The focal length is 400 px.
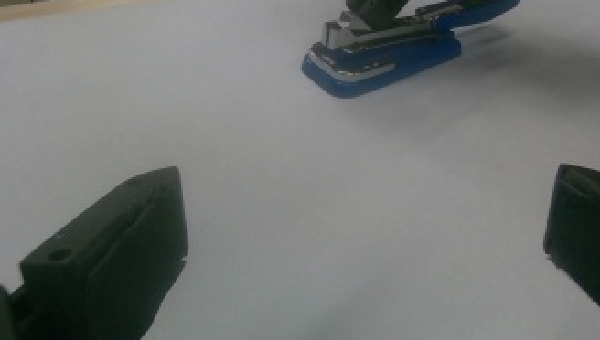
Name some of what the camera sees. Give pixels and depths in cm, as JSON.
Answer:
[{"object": "stapler", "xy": [386, 52], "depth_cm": 28.7}]

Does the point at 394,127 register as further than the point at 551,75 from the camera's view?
No

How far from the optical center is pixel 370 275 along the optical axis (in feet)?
0.575

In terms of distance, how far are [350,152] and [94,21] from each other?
10.33 inches

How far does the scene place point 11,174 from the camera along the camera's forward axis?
215 mm

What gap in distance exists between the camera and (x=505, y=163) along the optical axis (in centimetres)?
22.9

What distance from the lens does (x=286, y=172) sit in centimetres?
22.0

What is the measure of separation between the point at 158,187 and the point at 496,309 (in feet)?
0.488

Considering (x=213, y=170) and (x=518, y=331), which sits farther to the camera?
(x=213, y=170)

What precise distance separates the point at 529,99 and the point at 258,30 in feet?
0.739

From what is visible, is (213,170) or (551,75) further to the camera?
(551,75)

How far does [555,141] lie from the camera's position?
246 mm

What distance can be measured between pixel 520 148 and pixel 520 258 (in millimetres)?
86

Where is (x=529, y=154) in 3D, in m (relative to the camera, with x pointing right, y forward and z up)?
(0.142, 0.236, 0.010)

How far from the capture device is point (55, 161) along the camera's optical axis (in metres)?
0.223

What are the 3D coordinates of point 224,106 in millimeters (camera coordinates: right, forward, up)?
(-49, 262, 41)

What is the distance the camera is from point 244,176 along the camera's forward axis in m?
0.217

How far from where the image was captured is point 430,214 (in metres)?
0.200
